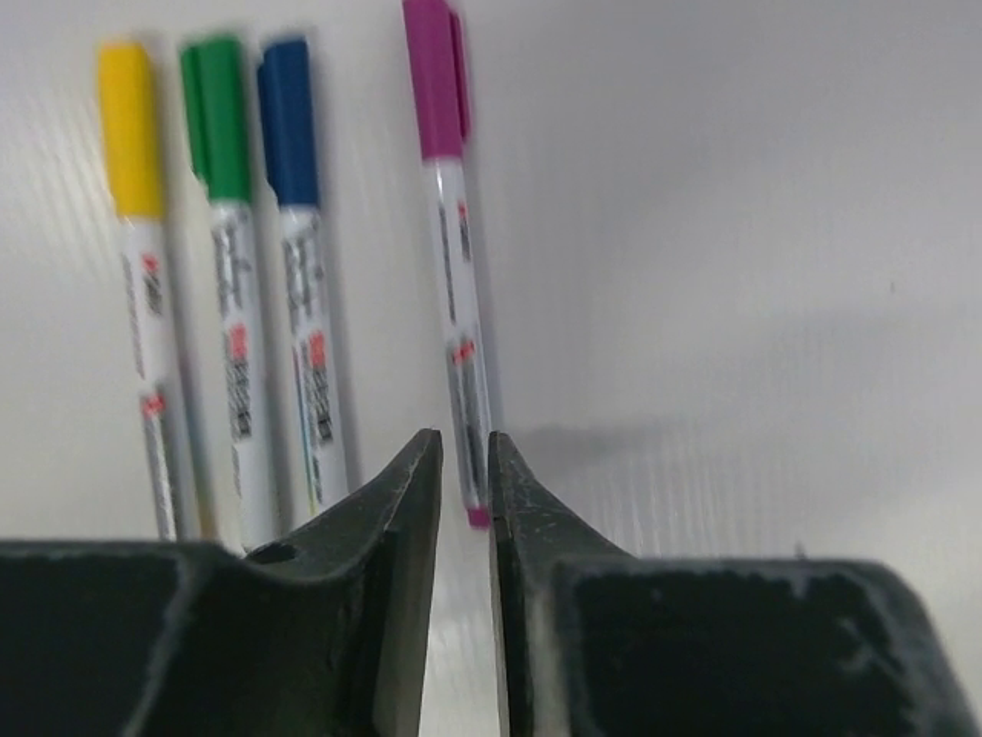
**Question:** Taking horizontal pixel position as a number rising toward the right, does the blue cap at (x=284, y=68) score higher than the purple cap at (x=434, y=37)?
**Answer:** No.

**Question:** If a robot that mixes up left and right were told to grab the one on the right in this view, which of the purple cap at (x=434, y=37) or the blue cap at (x=284, y=68) would it grab?
**Answer:** The blue cap.

